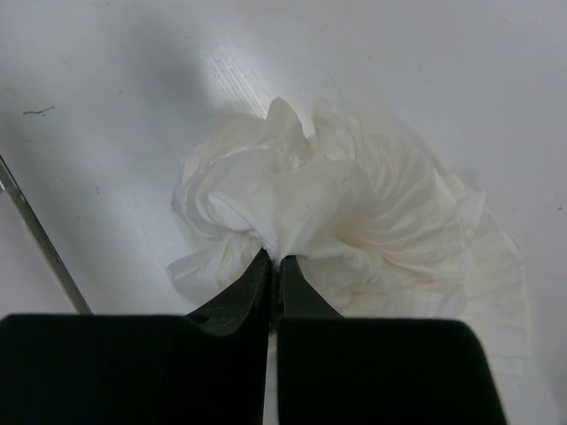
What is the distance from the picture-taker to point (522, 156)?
15.43 inches

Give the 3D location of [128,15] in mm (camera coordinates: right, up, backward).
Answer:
(-198, 236, -416)

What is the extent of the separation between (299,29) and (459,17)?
18.5cm

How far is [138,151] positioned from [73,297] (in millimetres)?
193

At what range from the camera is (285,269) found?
115mm

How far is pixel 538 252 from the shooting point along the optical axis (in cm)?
39.0

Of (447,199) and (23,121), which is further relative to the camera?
(23,121)

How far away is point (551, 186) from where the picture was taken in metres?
0.390

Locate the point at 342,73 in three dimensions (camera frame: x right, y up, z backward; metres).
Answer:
(0.059, 0.159, -0.403)

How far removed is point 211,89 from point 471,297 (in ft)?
1.268

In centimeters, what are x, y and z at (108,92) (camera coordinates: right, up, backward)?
(-22.1, 14.2, -41.7)

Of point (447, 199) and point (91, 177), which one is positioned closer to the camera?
point (447, 199)

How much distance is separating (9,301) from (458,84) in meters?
0.593

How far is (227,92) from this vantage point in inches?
16.13

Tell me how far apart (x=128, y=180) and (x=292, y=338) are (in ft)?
1.419

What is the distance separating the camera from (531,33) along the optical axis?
392 millimetres

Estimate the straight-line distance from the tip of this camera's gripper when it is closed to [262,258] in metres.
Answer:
0.022

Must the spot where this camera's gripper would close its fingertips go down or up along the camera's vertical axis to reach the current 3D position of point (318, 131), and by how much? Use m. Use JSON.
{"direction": "up", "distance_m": 0.108}

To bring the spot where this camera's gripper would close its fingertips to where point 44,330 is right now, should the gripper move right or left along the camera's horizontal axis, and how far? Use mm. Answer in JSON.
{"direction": "left", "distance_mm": 18}

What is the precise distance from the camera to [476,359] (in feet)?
0.106

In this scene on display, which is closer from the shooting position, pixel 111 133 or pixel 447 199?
pixel 447 199

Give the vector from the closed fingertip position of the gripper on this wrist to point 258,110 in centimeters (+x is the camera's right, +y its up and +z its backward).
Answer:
(-3.3, 13.6, -25.8)

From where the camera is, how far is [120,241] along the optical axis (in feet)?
1.364

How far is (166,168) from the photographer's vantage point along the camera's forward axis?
413 mm

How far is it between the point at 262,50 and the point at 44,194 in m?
0.317
